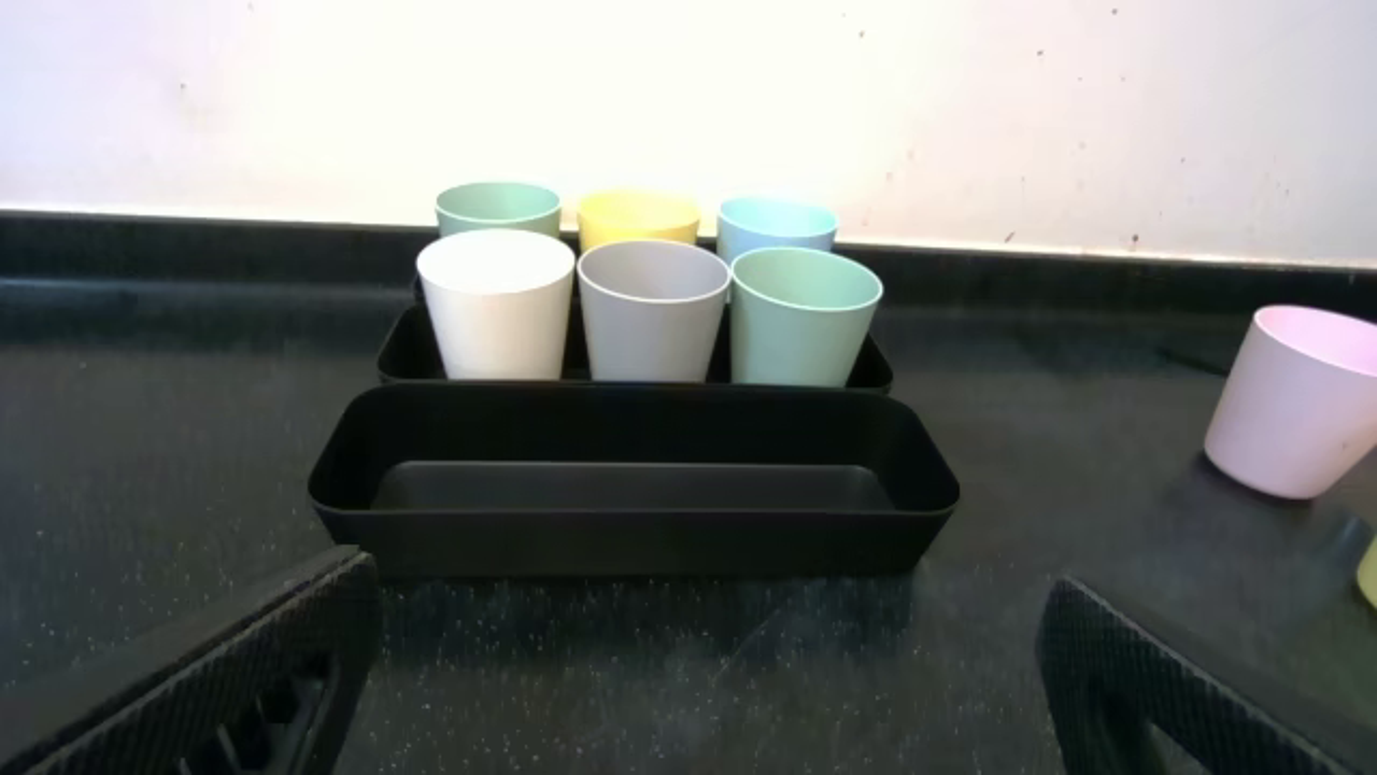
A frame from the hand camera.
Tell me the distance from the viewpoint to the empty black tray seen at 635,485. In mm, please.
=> Estimated at 344 mm.
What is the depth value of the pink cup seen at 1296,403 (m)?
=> The camera is 0.354 m from the pink cup seen at 1296,403.
